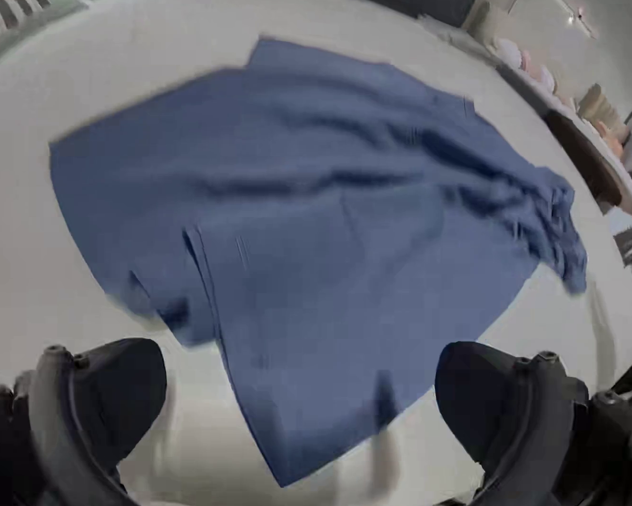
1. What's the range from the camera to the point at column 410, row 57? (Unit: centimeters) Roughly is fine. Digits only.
45
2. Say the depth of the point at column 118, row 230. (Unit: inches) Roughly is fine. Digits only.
6
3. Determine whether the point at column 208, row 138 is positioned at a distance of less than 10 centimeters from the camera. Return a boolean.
false
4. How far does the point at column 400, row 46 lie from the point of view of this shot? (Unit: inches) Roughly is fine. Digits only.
19
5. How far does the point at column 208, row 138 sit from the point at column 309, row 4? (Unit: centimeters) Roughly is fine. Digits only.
65
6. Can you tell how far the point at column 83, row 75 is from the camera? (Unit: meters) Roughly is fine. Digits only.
0.19
